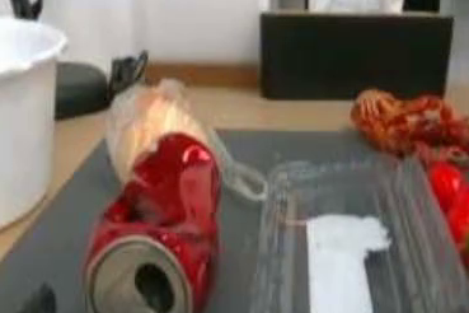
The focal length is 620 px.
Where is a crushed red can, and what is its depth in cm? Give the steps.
Location: (153, 250)
Edges: (92, 235), (217, 259)
Span in the image = √((217 - 92)² + (259 - 235)²) = 127 px
Real span ≈ 6.5 cm
Depth = focal length × real span / span in the image = 620 × 6.5 / 127 = 31.7 cm
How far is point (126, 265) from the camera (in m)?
0.30
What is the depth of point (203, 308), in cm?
35.6
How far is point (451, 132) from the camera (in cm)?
55.2
